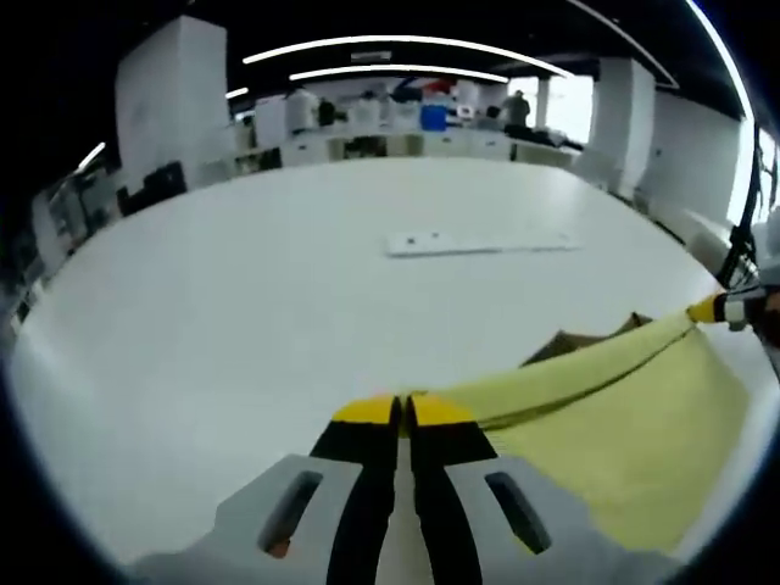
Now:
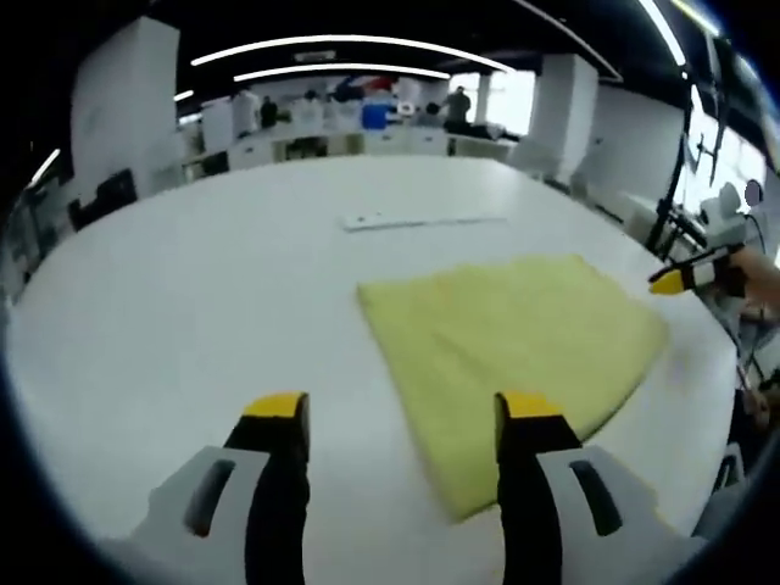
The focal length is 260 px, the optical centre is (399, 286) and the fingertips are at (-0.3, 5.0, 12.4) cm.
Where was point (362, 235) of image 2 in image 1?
[411, 265]
